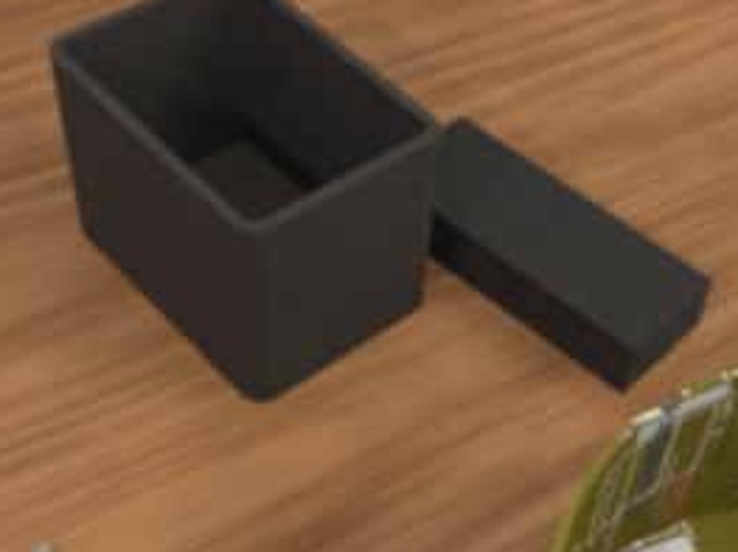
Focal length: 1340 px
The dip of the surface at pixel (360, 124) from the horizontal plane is 90 degrees.
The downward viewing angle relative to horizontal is 47 degrees.
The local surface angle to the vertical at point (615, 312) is 90 degrees.
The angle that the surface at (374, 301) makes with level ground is 90 degrees.
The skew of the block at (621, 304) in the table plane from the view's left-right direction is 44 degrees.
